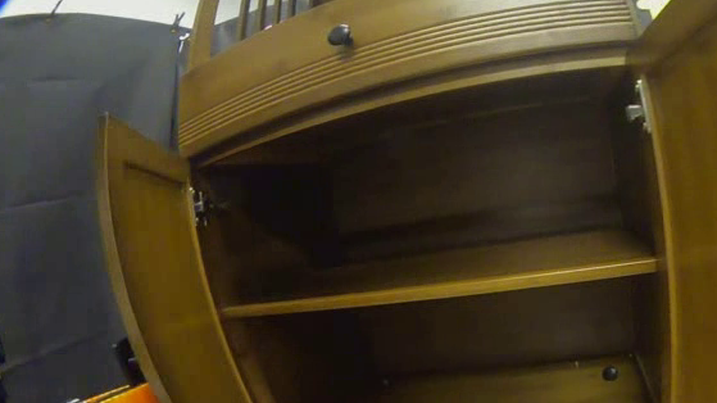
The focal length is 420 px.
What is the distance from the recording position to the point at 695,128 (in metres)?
0.196

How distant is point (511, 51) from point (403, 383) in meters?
0.701

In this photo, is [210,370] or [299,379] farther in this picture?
[299,379]

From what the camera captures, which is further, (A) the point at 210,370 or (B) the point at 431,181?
(B) the point at 431,181

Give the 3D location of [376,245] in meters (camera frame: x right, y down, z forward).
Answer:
(0.034, 0.094, 0.782)

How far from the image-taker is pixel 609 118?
0.549 metres

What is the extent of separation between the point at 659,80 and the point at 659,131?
0.052 meters

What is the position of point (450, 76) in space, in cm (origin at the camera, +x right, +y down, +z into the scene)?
(7.9, -13.9, 38.0)

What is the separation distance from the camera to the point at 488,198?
69.3 cm

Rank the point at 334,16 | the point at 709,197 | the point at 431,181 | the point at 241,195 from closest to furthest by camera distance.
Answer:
the point at 709,197
the point at 334,16
the point at 241,195
the point at 431,181

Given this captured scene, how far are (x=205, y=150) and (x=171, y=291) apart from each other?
203mm

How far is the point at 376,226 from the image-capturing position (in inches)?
30.80

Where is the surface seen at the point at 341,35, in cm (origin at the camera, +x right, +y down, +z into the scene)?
(-3.4, -20.1, 41.9)

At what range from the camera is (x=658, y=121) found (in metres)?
0.267

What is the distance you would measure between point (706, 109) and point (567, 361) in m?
0.663

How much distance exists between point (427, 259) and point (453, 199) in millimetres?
179

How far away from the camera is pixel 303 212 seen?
0.765m

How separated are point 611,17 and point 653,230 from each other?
0.802ft

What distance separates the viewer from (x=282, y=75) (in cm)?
47.2

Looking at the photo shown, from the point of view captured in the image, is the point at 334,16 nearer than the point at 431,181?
Yes

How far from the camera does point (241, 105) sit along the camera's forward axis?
0.498 meters

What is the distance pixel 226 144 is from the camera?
1.712 feet

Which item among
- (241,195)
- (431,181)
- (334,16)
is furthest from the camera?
(431,181)
